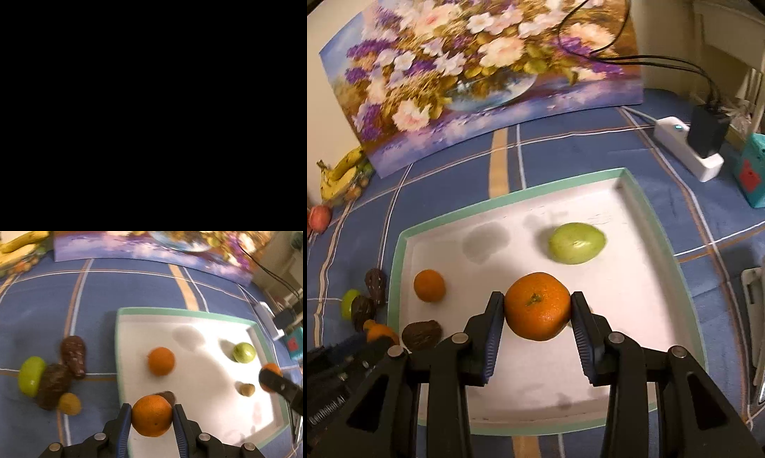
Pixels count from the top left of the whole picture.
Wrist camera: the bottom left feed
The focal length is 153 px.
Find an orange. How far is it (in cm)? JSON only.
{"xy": [152, 420], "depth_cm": 11.1}
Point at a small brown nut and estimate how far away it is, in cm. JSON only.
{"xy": [247, 390], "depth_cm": 20.9}
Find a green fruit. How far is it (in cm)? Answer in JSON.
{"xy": [244, 352], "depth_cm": 21.8}
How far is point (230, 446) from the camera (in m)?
0.070
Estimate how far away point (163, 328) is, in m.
0.235
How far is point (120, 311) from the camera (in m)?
0.195
